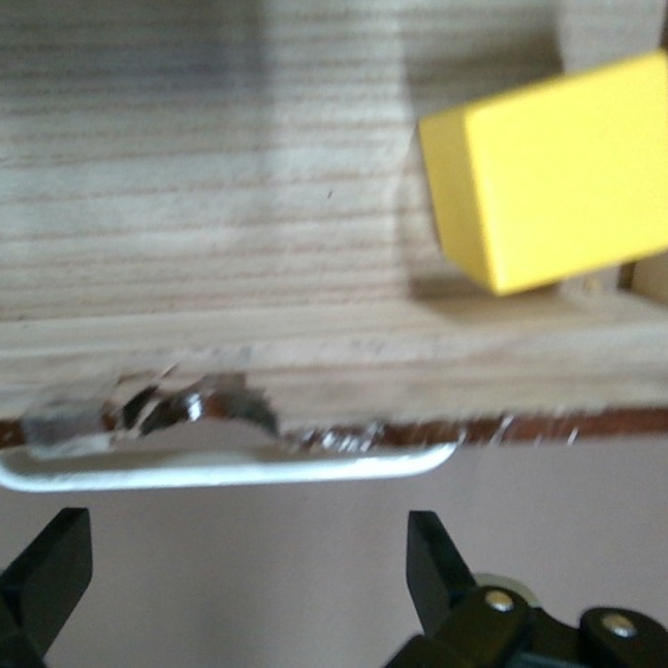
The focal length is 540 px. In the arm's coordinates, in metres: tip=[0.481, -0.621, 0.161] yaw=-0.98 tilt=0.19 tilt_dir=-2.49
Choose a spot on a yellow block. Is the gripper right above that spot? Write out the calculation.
Yellow block: pixel (550, 173)
Spot straight below the gripper: (253, 463)
Gap right in the picture ~ 0.080 m
Gap up in the picture ~ 0.107 m
Picture right, in the arm's axes = (cos(yaw), sin(yaw)) = (cos(-0.98), sin(-0.98)) = (0.557, -0.830)
Picture up, in the arm's axes = (-sin(yaw), cos(yaw)) = (0.830, 0.557)
Move = gap right * picture right + gap up * picture up = 0.080 * (0.557, -0.830) + 0.107 * (0.830, 0.557) = (0.133, -0.007) m
Target = tip + move = (0.481, -0.621) + (0.133, -0.007) = (0.614, -0.628) m
Distance to move = sqrt(0.133**2 + (-0.007)**2) = 0.133 m
Lined up (within 0.02 m)? 0.133 >= 0.02, so no
